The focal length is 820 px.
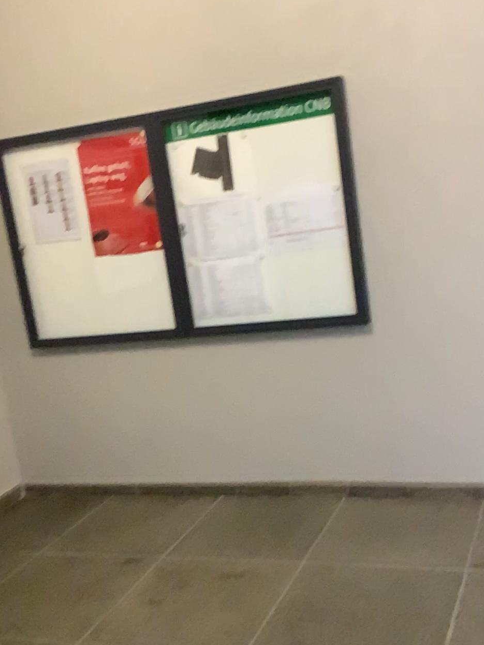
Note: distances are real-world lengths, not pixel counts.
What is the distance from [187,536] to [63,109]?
2229 mm

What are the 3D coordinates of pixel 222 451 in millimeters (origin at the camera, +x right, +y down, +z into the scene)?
(-101, 675, 4305)

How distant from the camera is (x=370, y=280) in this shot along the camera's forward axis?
383 centimetres

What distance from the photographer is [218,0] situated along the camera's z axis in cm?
384

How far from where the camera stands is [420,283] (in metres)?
3.75

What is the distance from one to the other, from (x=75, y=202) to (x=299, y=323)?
1.37 metres

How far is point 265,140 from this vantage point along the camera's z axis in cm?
389

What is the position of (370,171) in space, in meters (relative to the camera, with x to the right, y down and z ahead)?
(0.58, -0.68, 3.73)

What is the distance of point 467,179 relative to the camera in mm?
3579

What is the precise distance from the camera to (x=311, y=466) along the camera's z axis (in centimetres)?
413

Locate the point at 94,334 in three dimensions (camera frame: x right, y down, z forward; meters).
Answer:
(-0.79, 0.07, 4.45)

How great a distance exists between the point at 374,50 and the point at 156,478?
2453mm

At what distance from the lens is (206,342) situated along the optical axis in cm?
421

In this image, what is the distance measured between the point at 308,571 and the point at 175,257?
5.54 feet

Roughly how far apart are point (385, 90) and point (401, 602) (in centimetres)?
216

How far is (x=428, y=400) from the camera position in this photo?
384cm

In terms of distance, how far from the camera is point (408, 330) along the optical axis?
12.5 feet

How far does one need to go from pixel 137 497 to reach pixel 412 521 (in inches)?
60.9
